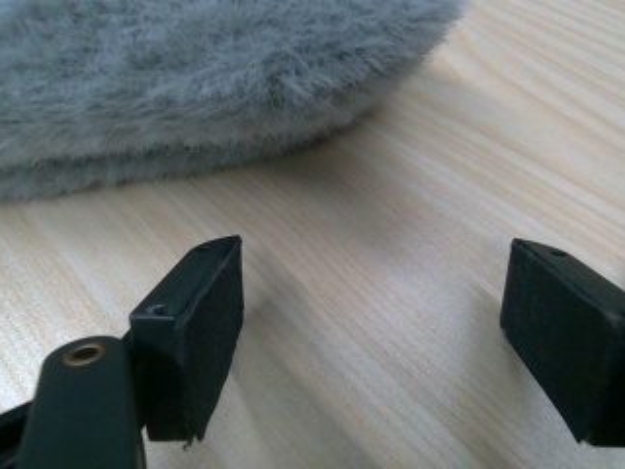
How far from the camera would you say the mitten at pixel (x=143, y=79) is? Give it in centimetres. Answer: 10 cm.
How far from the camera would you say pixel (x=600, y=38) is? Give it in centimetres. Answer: 16 cm.
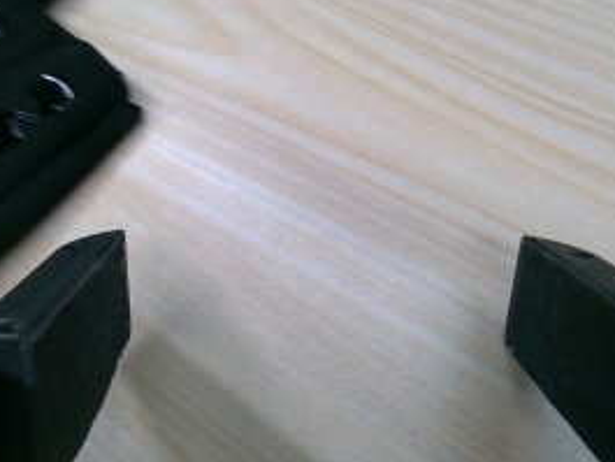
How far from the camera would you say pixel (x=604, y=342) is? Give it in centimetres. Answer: 7 cm.
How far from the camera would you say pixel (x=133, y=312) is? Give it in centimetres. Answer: 11 cm.
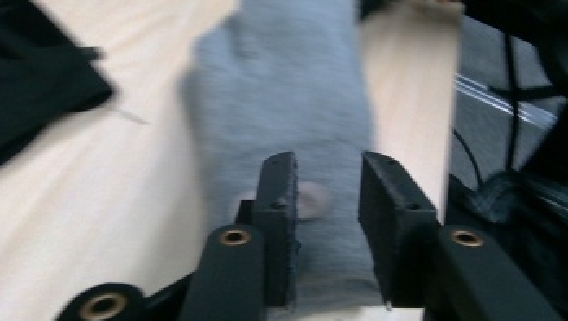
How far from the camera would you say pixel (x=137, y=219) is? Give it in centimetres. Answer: 20 cm.
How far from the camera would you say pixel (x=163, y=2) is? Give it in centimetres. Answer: 29 cm.
